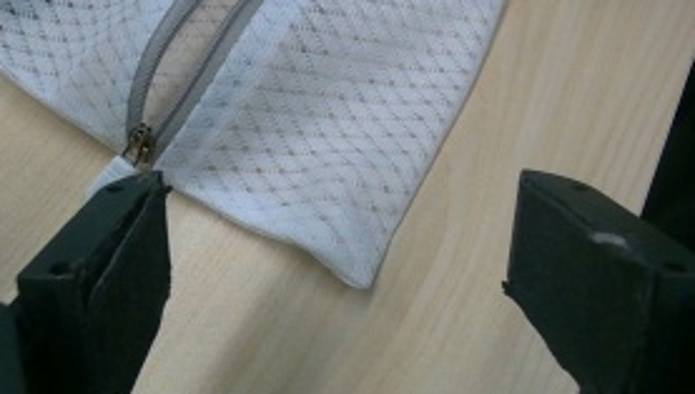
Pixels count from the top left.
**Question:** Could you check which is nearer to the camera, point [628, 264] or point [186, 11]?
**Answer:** point [628, 264]

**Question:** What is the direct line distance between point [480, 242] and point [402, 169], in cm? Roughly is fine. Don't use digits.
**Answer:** three centimetres

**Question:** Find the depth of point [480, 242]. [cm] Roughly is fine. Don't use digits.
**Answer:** sixteen centimetres

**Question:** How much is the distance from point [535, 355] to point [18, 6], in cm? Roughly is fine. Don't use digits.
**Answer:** nineteen centimetres

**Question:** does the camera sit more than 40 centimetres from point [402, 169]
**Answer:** no

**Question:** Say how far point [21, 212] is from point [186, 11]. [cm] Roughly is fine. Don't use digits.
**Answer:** eight centimetres

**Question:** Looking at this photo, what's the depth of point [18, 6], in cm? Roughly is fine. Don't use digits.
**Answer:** sixteen centimetres

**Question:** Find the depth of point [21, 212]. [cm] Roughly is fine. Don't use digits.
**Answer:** fifteen centimetres

